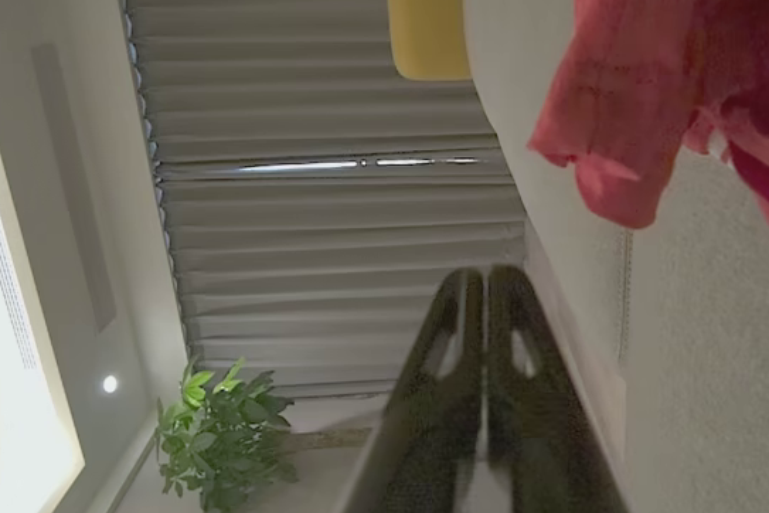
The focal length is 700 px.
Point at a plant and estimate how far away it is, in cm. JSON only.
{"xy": [223, 427], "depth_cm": 341.3}
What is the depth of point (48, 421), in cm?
316.0
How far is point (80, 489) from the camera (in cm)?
334.6
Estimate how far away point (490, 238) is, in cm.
400.2
